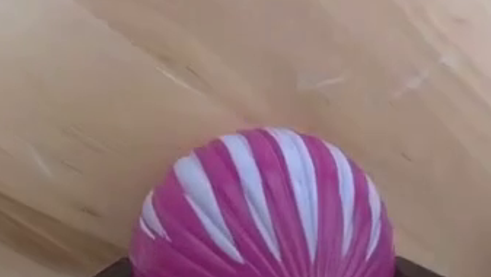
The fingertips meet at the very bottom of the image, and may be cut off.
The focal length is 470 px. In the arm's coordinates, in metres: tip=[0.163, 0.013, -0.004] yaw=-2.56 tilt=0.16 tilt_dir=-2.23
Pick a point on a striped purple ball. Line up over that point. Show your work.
Striped purple ball: pixel (261, 247)
Going straight down, the gripper lands at: (265, 272)
Offset right in the picture ≈ -0.006 m
Offset up in the picture ≈ 0.016 m
Picture right, in the arm's axes = (cos(yaw), sin(yaw)) = (cos(-2.56), sin(-2.56)) = (-0.836, -0.549)
Picture up, in the arm's axes = (-sin(yaw), cos(yaw)) = (0.549, -0.836)
Move = offset right × picture right + offset up × picture up = -0.006 × (-0.836, -0.549) + 0.016 × (0.549, -0.836) = (0.014, -0.010) m
Target = tip + move = (0.163, 0.013) + (0.014, -0.010) = (0.177, 0.003) m
Length of the move = √(0.014² + (-0.010)²) = 0.017 m
Lined up before the move (within 0.02 m)? 0.017 < 0.02, so yes
